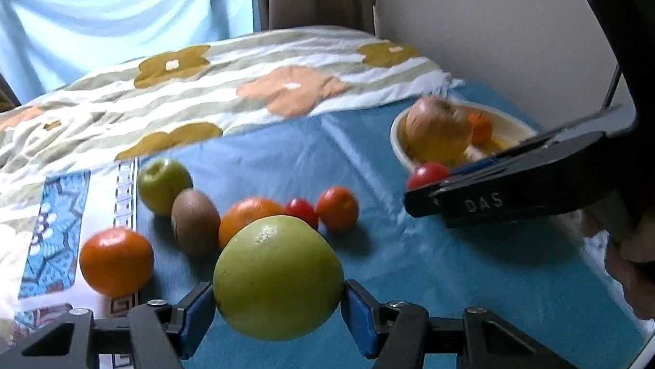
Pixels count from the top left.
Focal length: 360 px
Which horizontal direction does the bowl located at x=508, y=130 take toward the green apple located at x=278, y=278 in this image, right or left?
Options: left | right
left
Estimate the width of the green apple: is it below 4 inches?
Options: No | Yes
Yes
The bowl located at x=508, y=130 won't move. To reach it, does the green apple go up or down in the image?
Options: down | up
up
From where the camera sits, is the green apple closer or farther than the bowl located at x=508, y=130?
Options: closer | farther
closer
